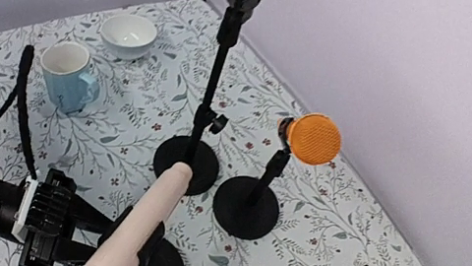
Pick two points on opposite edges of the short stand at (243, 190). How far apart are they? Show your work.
Actual span ≈ 9.3 cm
Edge pixels: (221, 186), (275, 196)
Span in the image = sqrt((275 - 221)^2 + (196 - 186)^2) = 55 px
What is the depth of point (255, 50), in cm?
84.9
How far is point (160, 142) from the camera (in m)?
0.586
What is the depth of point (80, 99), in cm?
54.9
